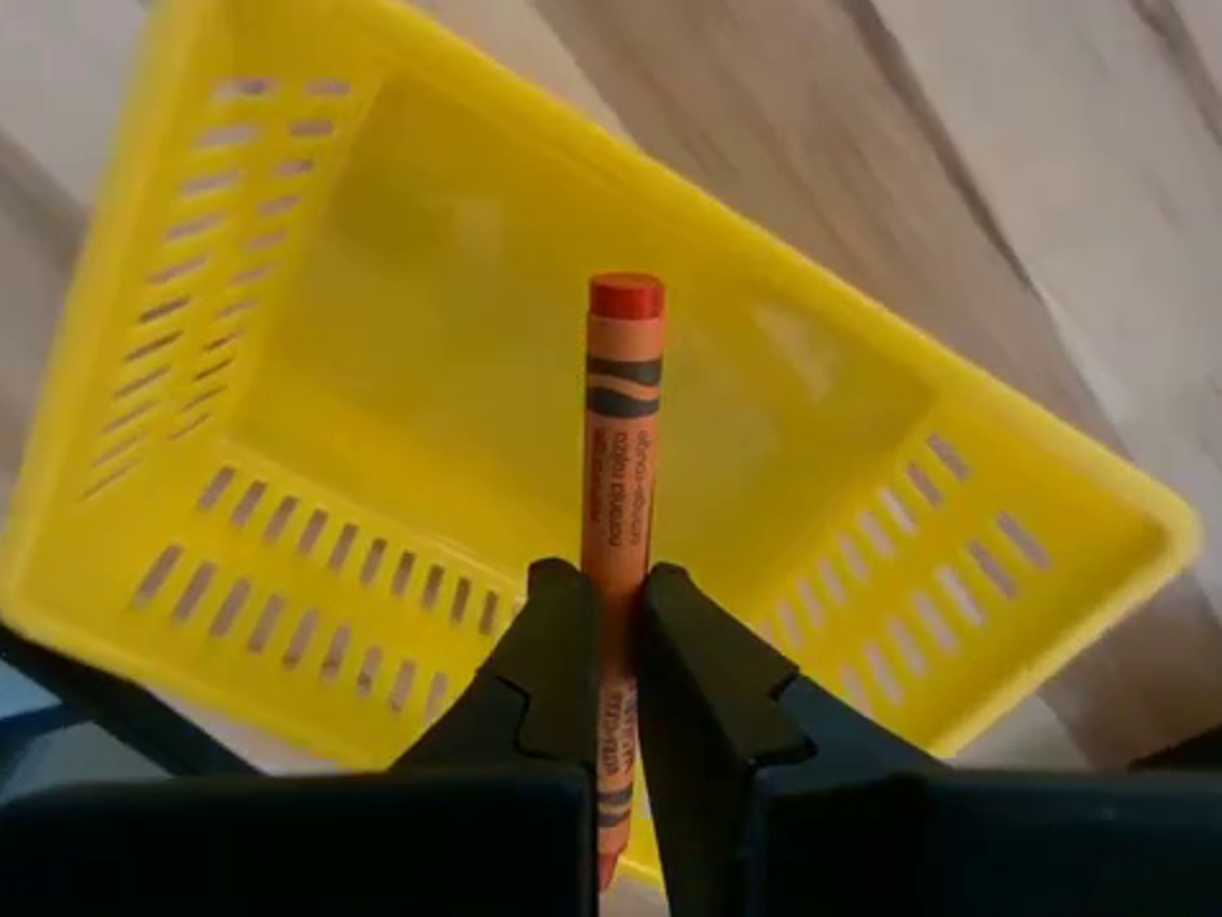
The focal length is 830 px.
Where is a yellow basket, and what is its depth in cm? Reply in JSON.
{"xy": [298, 487], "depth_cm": 18.2}
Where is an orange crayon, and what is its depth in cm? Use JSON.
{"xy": [628, 295], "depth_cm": 8.4}
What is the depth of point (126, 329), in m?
0.12
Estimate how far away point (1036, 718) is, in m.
0.22
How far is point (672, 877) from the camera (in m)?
0.08
